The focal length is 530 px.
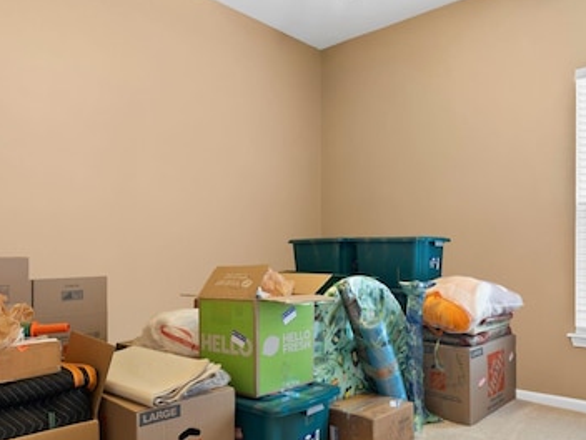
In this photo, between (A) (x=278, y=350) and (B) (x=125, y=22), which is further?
(B) (x=125, y=22)

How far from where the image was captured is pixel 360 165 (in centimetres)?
442

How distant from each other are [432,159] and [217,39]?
71.2 inches

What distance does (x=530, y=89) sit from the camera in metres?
3.45

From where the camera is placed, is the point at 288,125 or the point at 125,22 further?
the point at 288,125

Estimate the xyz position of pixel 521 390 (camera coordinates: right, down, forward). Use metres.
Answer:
(1.56, 1.16, 3.42)

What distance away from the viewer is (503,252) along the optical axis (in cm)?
354

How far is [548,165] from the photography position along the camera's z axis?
3.34m

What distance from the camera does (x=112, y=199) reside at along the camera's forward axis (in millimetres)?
3333

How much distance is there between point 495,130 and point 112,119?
253 cm

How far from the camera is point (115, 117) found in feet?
11.0

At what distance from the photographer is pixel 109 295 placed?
10.7 feet

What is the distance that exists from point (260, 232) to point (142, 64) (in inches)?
58.0

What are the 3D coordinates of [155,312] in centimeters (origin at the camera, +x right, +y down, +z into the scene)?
(-89, 61, 350)

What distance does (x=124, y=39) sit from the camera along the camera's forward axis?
11.2 feet

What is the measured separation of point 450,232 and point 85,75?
2.62 meters

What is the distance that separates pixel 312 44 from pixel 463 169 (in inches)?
71.8

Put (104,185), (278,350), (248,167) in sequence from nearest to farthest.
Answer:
(278,350) → (104,185) → (248,167)

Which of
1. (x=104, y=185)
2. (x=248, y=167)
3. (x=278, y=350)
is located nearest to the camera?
(x=278, y=350)

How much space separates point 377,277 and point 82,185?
1851mm

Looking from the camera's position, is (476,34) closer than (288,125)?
Yes

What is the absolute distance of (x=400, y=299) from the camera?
3.13 m

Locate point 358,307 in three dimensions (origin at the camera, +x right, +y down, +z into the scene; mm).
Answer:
(344, 454, 2681)
